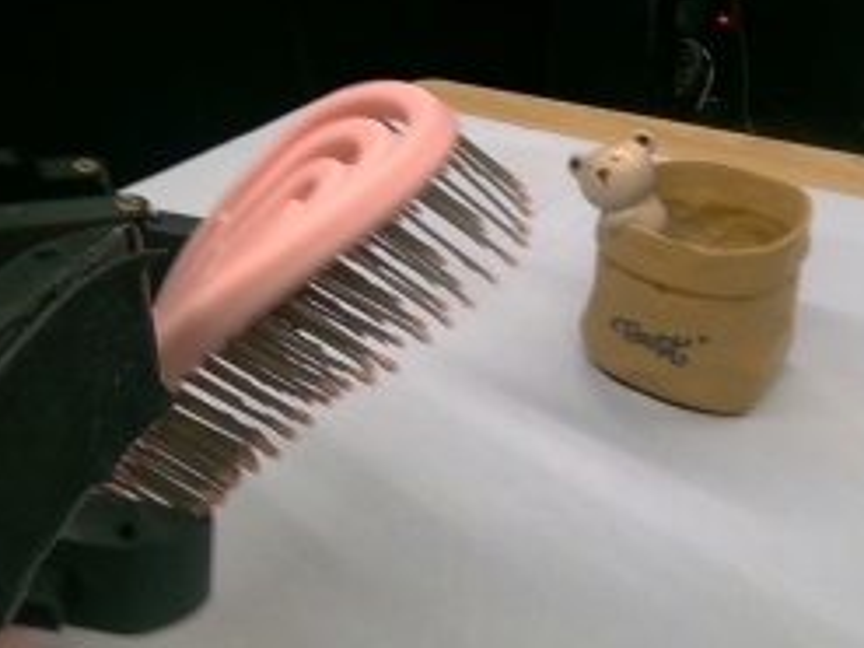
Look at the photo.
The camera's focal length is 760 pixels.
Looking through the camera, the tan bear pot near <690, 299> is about 270mm away.
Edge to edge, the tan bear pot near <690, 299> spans 73mm.
